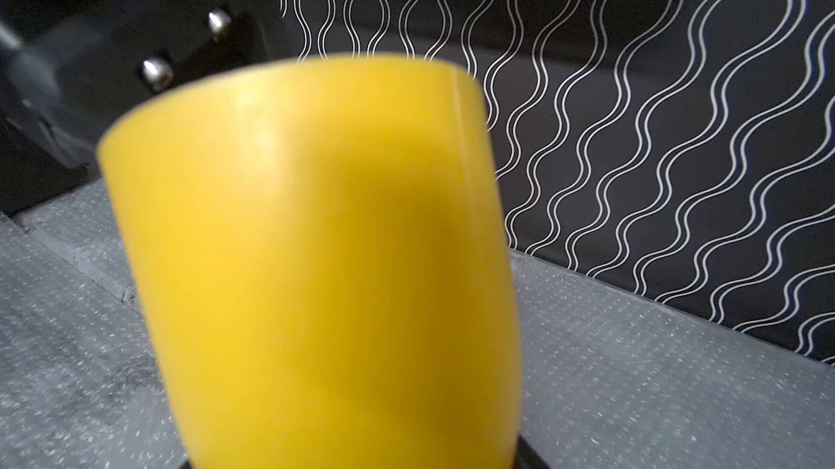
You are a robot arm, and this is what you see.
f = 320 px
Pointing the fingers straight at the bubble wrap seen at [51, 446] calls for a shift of 23.8 centimeters left and 14.0 centimeters down.
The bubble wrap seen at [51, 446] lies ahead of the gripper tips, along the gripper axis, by 8.7 centimeters.
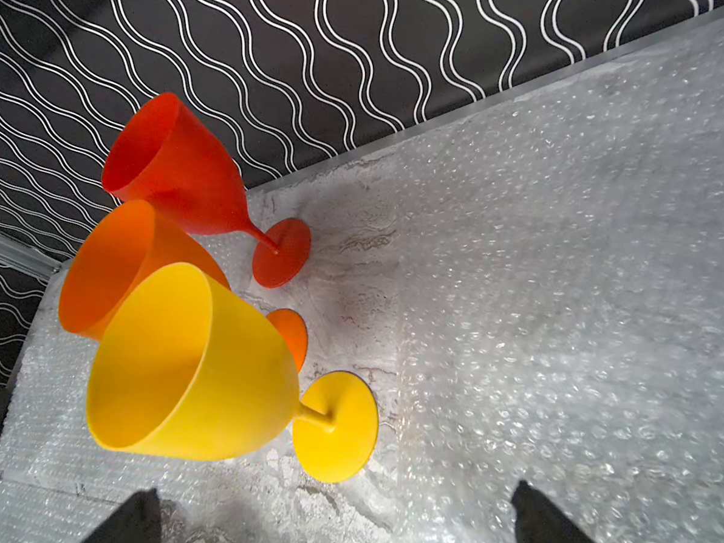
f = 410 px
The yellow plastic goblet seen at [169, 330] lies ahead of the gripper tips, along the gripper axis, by 13.0 centimeters.
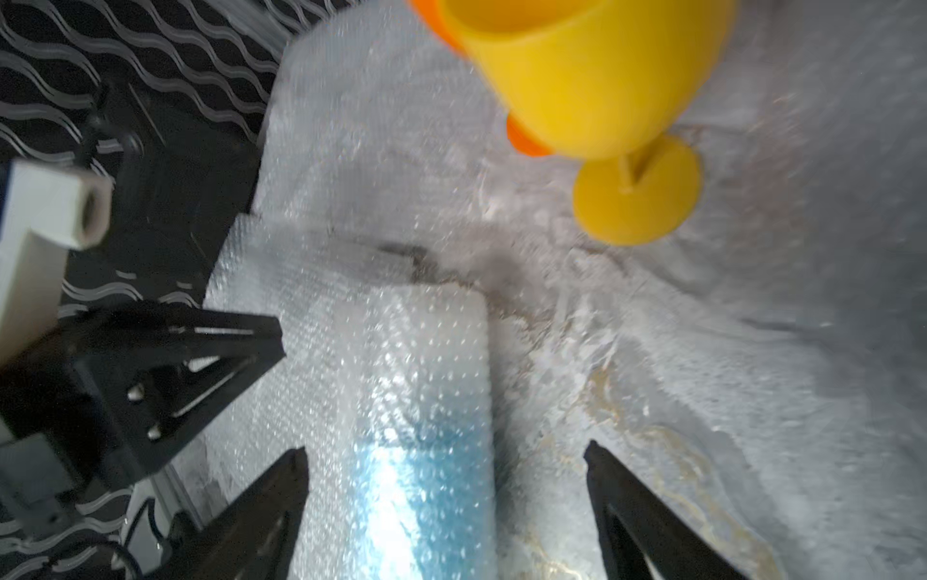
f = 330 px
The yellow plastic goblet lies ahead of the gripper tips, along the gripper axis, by 4.9 centimeters.
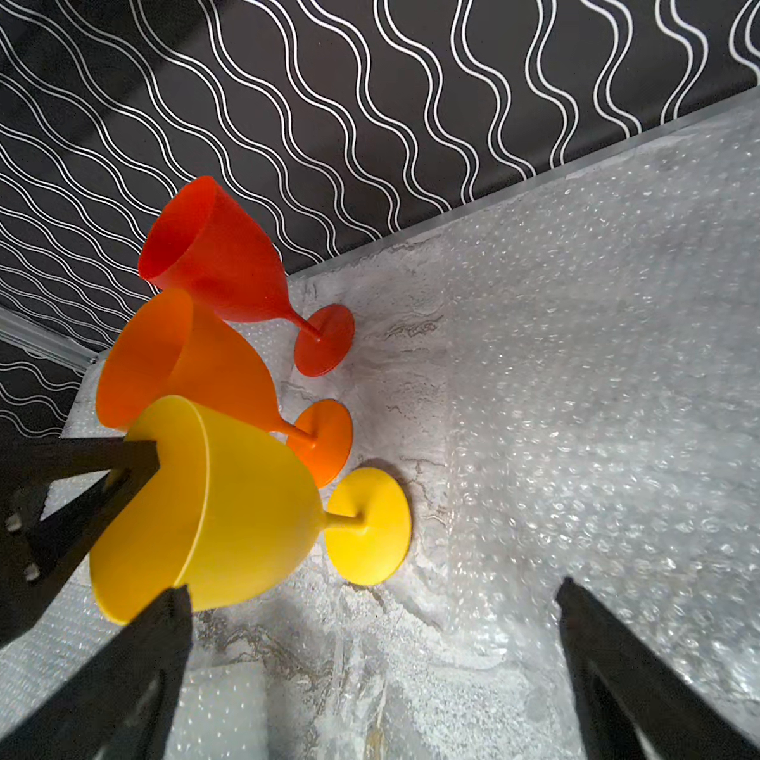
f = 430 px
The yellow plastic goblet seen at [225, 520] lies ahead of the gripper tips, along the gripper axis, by 7.3 centimeters.
